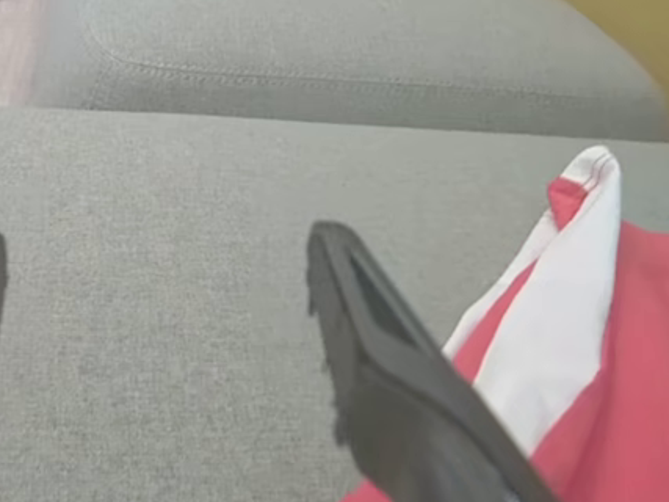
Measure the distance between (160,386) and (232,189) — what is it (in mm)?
137

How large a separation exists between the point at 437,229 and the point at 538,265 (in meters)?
0.070

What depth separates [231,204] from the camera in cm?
37.4

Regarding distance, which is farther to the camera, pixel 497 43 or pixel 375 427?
pixel 497 43

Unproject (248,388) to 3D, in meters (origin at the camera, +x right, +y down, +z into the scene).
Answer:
(-0.032, 0.049, 0.286)

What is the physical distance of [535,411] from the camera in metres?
0.265

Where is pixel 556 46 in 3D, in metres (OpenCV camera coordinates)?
(0.198, -0.186, 0.737)

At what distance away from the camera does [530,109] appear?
69.5cm

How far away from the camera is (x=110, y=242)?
0.330m

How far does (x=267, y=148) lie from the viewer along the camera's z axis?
1.428 ft

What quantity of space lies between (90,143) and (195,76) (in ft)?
0.694

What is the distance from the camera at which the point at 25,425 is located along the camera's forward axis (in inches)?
9.81

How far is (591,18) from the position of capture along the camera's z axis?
2.940ft

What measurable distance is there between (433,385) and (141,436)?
199 mm

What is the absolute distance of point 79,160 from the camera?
380mm

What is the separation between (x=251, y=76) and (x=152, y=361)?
14.49 inches

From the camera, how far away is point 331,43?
25.35 inches

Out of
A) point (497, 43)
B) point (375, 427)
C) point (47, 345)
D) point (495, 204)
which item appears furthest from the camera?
point (497, 43)

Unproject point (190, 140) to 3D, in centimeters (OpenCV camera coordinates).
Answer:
(-8.0, -6.1, 42.4)

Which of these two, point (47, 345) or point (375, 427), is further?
point (47, 345)

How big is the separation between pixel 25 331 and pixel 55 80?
0.409 meters

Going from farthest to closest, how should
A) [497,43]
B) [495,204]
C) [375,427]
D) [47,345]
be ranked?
[497,43], [495,204], [47,345], [375,427]
